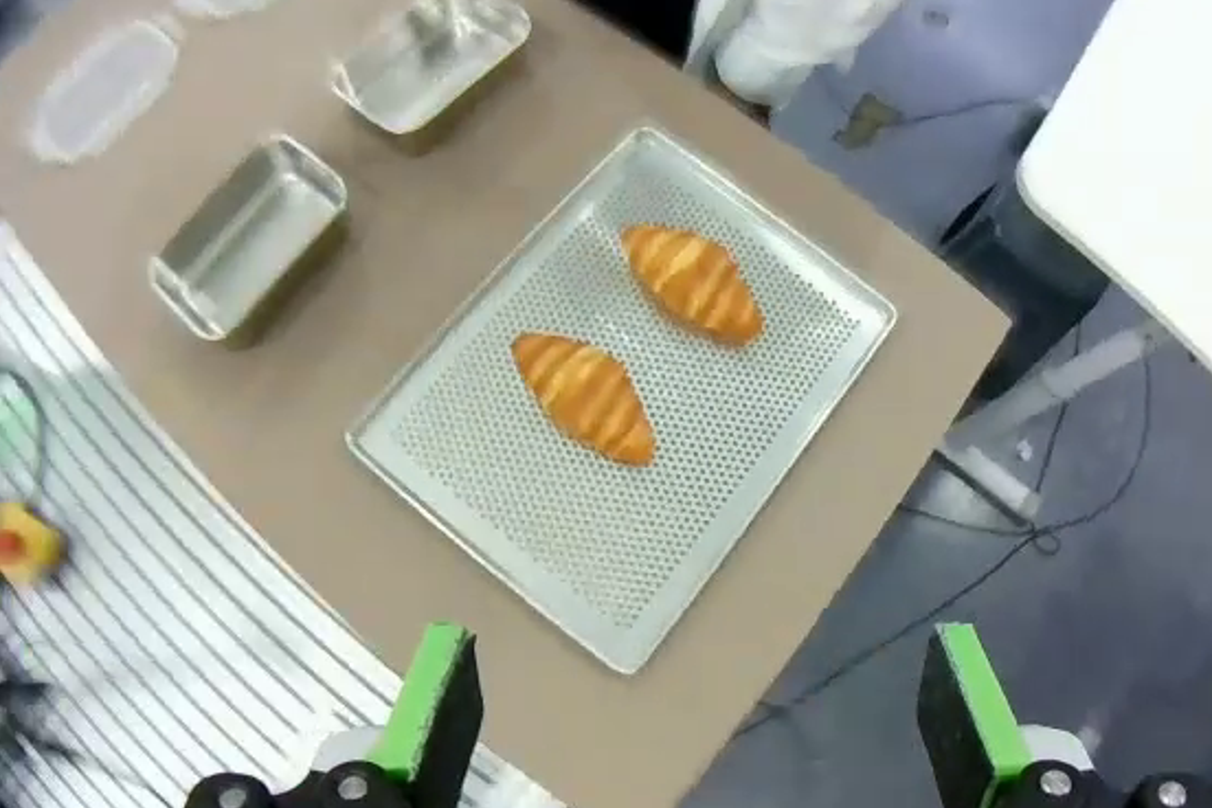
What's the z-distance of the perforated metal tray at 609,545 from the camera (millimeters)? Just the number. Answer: 636
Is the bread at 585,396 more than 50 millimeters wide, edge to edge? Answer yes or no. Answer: yes
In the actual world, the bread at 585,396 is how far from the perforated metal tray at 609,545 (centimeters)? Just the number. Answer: 12
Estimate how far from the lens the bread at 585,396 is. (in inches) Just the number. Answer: 24
